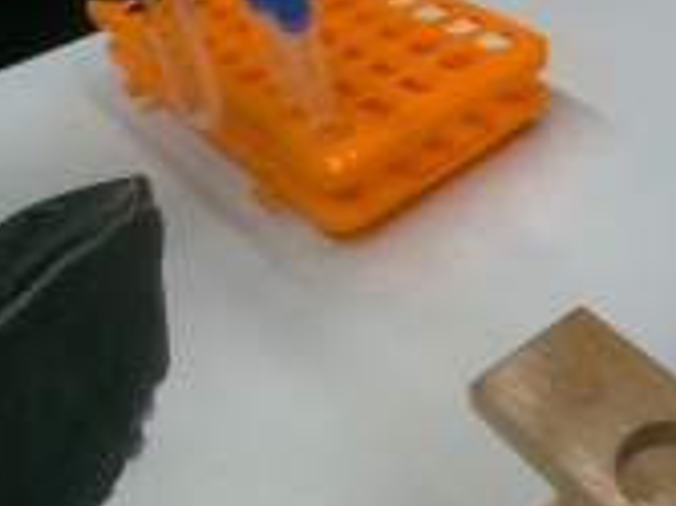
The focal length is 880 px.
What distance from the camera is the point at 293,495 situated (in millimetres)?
292

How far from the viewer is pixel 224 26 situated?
444 mm

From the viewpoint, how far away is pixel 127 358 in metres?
0.087

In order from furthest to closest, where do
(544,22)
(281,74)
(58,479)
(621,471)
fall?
(544,22) > (281,74) > (621,471) > (58,479)

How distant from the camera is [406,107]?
1.161ft

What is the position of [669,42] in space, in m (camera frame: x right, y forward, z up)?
(0.172, 0.429, 0.109)

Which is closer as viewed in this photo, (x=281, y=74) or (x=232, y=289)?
(x=281, y=74)

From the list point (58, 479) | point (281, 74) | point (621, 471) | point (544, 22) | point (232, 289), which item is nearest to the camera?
point (58, 479)

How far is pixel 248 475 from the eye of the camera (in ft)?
0.992

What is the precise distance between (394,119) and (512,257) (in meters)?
0.072

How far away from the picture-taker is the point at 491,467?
28.0cm

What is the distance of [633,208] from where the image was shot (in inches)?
13.65

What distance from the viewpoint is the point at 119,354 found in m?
0.086

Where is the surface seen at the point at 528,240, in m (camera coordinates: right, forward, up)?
(0.077, 0.348, 0.005)

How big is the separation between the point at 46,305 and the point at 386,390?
24.4 cm

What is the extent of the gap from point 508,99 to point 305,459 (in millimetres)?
178

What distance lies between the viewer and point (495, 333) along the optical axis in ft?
1.043

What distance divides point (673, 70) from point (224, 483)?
280 millimetres

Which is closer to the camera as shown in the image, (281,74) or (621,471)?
(621,471)

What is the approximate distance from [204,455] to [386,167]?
129mm

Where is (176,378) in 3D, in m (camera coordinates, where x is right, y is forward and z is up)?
(-0.056, 0.341, -0.044)

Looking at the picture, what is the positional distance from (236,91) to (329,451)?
6.56 inches

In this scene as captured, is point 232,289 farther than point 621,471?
Yes
